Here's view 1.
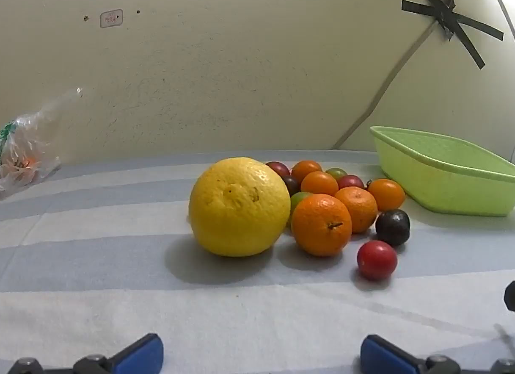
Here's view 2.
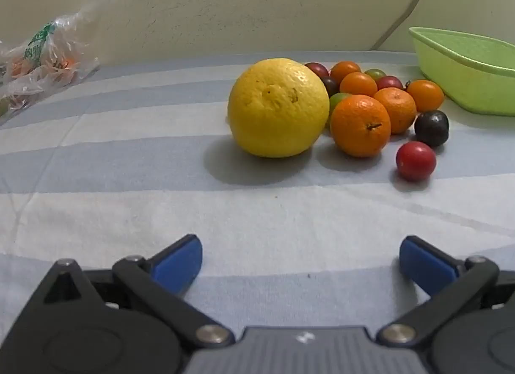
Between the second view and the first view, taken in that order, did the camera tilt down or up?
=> up
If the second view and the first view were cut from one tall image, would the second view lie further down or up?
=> down
